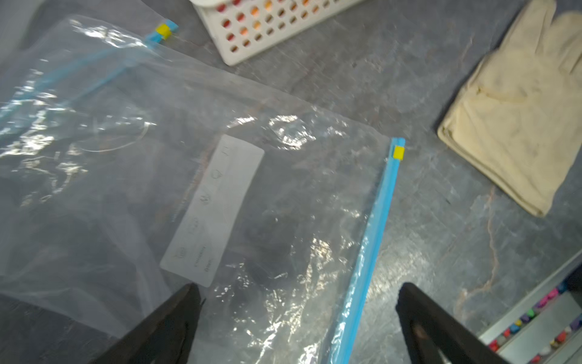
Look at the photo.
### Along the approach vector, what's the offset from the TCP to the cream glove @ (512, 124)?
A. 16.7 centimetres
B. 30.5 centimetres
A. 16.7 centimetres

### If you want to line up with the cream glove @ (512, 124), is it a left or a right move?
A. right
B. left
A. right

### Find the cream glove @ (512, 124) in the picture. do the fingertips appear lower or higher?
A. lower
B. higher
A. lower

